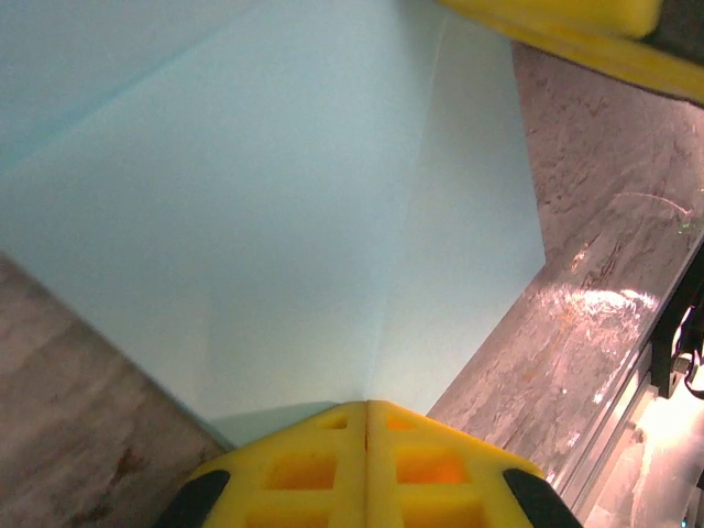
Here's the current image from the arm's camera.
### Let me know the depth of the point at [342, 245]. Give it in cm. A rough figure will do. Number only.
8

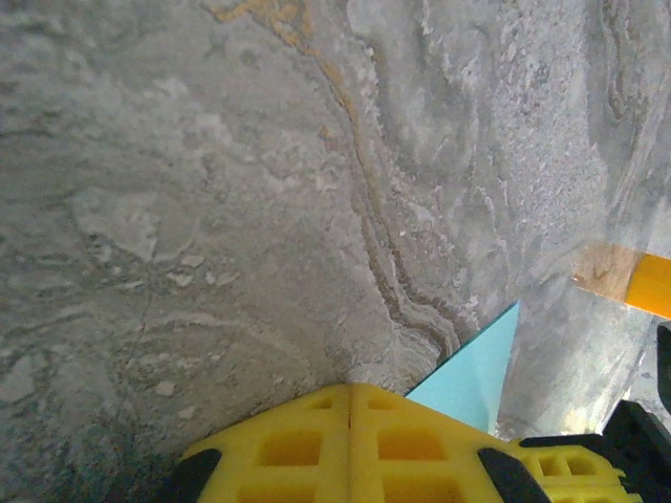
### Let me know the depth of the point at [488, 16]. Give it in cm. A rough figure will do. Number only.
9

